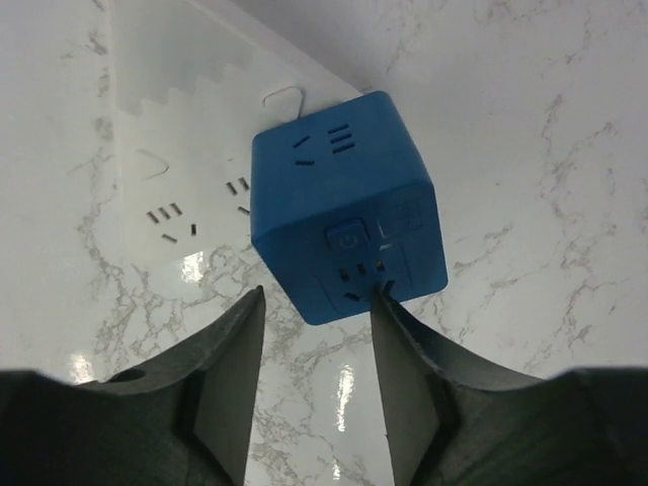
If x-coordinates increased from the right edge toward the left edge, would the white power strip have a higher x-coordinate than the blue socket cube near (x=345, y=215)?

Yes

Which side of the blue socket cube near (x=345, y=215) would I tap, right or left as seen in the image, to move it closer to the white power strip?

Right

